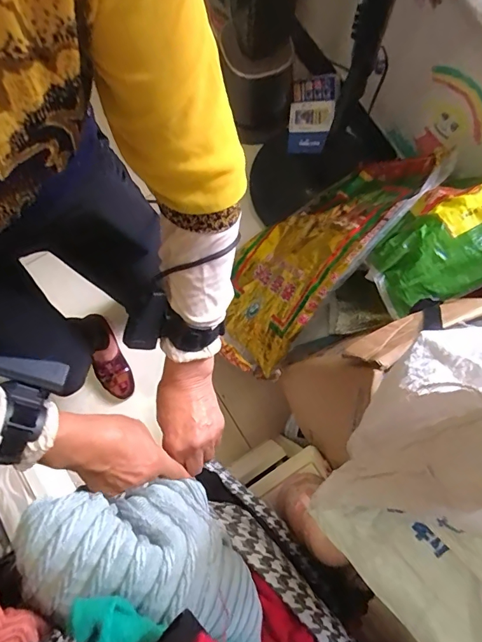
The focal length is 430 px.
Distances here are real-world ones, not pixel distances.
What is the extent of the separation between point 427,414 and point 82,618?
0.836 feet

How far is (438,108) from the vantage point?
1045 mm

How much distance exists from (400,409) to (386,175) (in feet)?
3.19

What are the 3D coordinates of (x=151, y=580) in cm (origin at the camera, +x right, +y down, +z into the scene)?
(-6.1, 17.7, 29.6)

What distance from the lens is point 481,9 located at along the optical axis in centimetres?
77.5

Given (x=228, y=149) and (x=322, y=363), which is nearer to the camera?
(x=228, y=149)

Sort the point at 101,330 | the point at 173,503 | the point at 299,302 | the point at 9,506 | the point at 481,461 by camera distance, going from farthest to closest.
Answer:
1. the point at 101,330
2. the point at 299,302
3. the point at 9,506
4. the point at 173,503
5. the point at 481,461

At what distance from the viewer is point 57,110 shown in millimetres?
287

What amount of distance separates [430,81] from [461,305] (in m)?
0.68

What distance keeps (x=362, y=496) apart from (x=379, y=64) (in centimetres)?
84.6

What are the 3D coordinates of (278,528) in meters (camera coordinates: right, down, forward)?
(0.048, 0.262, 0.547)

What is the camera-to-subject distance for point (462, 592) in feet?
1.18

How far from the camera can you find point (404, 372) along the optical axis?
36.1 cm

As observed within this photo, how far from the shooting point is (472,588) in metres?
0.35

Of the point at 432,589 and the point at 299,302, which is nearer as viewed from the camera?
the point at 432,589

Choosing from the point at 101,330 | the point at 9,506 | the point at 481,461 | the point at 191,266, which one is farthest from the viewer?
the point at 101,330

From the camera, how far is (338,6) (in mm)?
1183

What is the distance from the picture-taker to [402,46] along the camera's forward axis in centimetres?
105.5

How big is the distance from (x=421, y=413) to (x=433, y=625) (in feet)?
0.67

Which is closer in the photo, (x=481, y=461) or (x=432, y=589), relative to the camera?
(x=481, y=461)

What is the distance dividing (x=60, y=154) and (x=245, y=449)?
98.2cm

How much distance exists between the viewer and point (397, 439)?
0.33 meters

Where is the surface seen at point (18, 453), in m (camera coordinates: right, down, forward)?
(-0.193, 0.115, 0.375)
